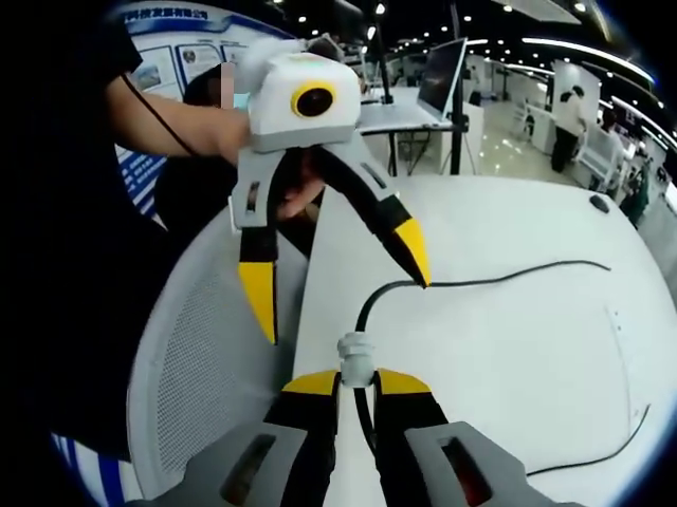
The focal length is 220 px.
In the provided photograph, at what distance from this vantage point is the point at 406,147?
2.287 m

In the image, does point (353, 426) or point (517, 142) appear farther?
point (517, 142)

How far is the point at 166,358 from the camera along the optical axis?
167mm

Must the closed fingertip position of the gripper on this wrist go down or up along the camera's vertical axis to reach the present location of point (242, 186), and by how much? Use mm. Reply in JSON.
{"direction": "up", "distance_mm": 111}

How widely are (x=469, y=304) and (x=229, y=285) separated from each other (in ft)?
1.094

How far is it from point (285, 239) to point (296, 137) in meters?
0.255

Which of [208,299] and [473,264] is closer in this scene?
[208,299]

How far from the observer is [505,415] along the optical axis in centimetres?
17.2

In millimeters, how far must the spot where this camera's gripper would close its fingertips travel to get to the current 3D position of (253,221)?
106

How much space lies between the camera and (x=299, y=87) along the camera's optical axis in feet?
0.306

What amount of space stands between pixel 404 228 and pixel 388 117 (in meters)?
0.532

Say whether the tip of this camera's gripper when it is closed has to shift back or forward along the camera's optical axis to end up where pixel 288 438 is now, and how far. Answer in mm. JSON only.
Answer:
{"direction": "back", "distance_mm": 79}

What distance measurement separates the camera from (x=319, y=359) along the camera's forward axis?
0.269m

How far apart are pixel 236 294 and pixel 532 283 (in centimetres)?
46.1

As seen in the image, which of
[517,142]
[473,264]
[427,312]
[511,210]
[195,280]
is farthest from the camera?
[517,142]

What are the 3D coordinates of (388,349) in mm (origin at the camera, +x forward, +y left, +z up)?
(267, -51, -110)

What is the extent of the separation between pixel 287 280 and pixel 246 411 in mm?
210

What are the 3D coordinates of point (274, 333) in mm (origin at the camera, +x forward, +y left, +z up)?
(126, 45, -43)

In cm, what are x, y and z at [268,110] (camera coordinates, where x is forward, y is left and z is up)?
(10.1, 4.6, 8.8)

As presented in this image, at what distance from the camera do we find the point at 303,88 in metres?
0.094

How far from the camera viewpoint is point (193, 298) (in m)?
0.220

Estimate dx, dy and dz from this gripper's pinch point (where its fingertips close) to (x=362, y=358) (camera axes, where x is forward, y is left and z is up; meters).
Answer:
(-0.011, -0.004, 0.009)

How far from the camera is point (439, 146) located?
176.1 cm

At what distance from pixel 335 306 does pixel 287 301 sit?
77mm

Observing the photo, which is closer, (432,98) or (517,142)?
(432,98)

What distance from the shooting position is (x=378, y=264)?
1.190 feet

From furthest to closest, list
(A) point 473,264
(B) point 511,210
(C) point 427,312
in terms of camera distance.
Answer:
(B) point 511,210 > (A) point 473,264 > (C) point 427,312
